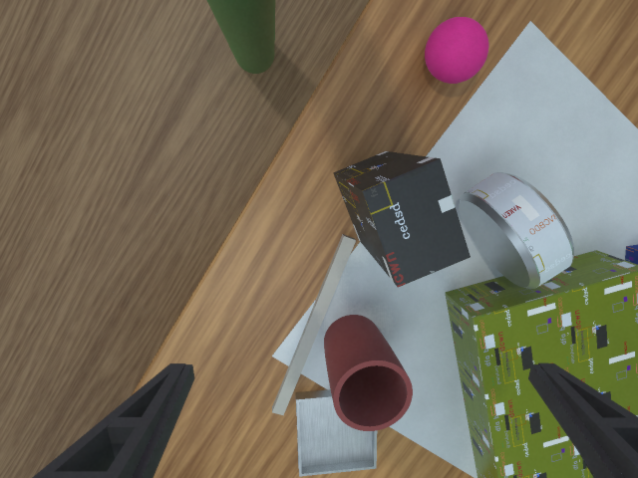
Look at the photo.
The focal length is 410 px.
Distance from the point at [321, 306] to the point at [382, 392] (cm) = 8.2
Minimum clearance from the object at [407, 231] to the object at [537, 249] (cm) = 3.4
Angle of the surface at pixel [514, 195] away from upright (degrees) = 36
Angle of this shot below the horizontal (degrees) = 75
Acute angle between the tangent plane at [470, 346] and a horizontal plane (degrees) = 90
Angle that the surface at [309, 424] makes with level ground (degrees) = 0
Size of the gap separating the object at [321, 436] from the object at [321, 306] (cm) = 0.4
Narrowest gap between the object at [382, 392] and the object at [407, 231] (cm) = 6.3
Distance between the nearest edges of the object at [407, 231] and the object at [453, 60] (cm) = 6.0
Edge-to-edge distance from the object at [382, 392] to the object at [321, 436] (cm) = 2.1
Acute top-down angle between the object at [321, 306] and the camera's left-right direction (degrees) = 69
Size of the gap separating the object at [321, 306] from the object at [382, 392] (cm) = 0.8
